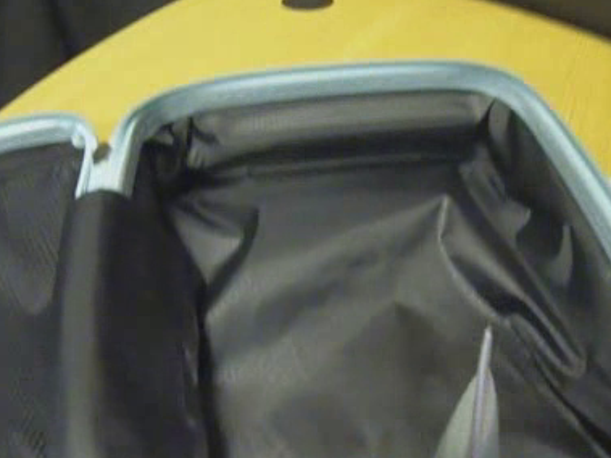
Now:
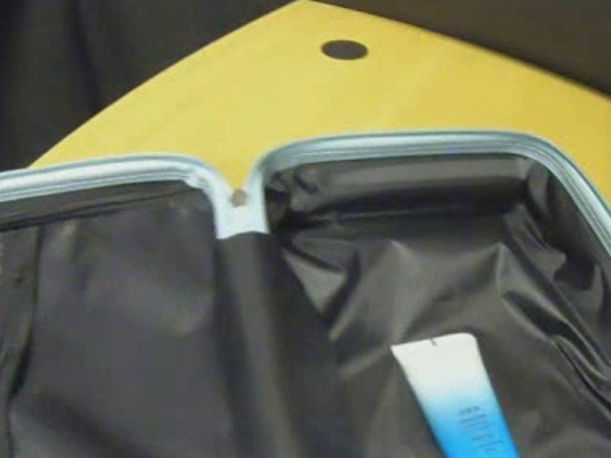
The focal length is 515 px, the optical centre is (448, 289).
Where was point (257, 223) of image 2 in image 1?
[112, 180]
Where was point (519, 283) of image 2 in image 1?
[466, 245]
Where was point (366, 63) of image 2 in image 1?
[328, 13]
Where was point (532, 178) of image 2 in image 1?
[491, 117]
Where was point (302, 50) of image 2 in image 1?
[260, 5]
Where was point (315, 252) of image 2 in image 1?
[210, 212]
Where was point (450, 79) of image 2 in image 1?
[424, 26]
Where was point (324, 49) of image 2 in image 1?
[285, 2]
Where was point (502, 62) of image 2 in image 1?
[489, 9]
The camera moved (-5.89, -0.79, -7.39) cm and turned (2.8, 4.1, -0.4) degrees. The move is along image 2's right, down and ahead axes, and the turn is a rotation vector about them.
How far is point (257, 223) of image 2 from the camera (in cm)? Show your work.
In image 1: (112, 180)
Lens distortion: too large to triangulate
Depth by eye ≈ 25.5 cm
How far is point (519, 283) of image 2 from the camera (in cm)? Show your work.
In image 1: (466, 245)
Lens distortion: too large to triangulate
Depth by eye ≈ 35.7 cm
